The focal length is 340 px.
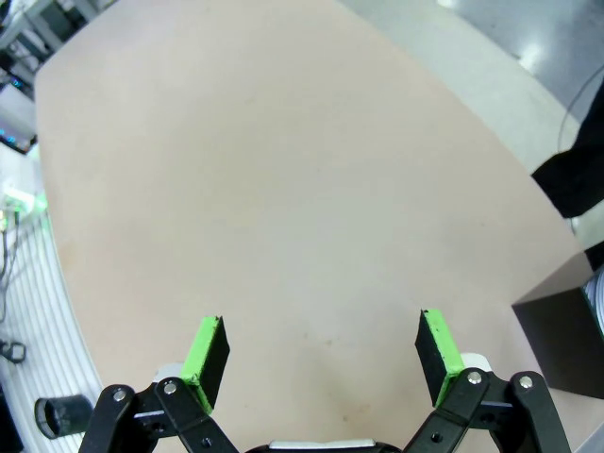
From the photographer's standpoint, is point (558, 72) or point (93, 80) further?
point (558, 72)

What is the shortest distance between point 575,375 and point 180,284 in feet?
1.431

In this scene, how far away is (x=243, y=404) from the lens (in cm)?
34.0

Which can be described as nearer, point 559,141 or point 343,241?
point 343,241

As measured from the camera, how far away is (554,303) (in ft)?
0.753

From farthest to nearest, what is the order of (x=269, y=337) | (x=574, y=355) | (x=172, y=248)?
(x=172, y=248)
(x=269, y=337)
(x=574, y=355)

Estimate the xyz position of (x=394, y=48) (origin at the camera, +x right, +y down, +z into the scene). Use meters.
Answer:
(0.132, -0.266, 0.432)

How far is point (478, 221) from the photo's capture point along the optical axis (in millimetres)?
348

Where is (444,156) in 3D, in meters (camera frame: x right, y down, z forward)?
(0.168, -0.092, 0.376)

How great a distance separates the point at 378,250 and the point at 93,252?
38.8 centimetres

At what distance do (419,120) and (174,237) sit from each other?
0.339m

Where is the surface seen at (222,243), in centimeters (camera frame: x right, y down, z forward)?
(-9.4, 1.2, 39.6)

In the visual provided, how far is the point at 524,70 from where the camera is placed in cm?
138.4

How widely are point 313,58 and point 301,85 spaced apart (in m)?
0.053

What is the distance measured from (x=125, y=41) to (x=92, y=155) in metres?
0.277

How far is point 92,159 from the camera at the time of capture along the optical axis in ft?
1.580

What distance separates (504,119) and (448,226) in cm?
135.8

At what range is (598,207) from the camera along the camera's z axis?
1100 mm

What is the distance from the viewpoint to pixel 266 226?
0.392 m

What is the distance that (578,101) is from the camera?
126.9 centimetres

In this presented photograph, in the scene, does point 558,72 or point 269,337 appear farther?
point 558,72

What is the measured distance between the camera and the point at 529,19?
4.763 ft

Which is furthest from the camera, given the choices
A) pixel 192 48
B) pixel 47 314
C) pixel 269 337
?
pixel 47 314
